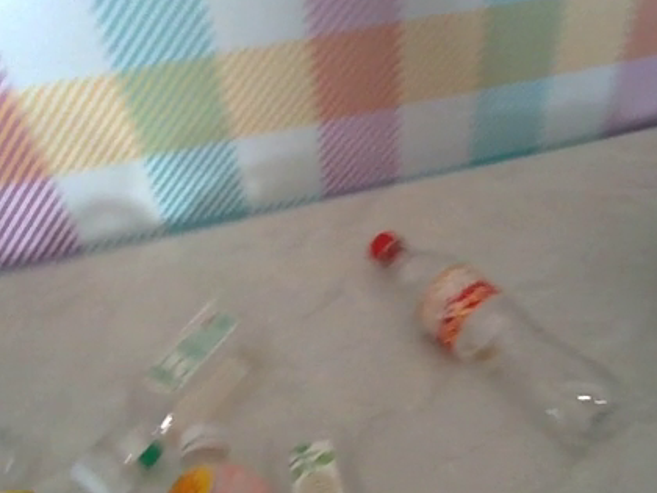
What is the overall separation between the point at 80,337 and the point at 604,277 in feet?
1.564

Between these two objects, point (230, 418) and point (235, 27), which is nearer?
point (230, 418)

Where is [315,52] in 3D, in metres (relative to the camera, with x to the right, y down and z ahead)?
(-0.012, -0.180, 0.588)

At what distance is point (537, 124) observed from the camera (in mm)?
713

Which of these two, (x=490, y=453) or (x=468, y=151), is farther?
(x=468, y=151)

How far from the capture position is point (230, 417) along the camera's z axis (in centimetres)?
47.2

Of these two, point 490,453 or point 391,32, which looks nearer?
point 490,453

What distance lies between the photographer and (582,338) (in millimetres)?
506

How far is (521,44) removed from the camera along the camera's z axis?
25.24 inches

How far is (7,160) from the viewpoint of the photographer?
0.573 metres

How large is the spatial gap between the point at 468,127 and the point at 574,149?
132 mm

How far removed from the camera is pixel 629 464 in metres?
0.419

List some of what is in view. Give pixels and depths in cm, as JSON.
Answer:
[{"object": "red-capped bottle", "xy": [463, 304], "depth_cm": 46.5}]

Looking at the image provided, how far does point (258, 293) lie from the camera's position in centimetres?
56.9

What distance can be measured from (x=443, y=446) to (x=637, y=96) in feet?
1.696

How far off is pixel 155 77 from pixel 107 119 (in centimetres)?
6.1

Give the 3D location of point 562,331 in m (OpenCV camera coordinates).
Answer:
(0.200, 0.072, 0.513)

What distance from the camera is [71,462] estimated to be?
1.483 feet
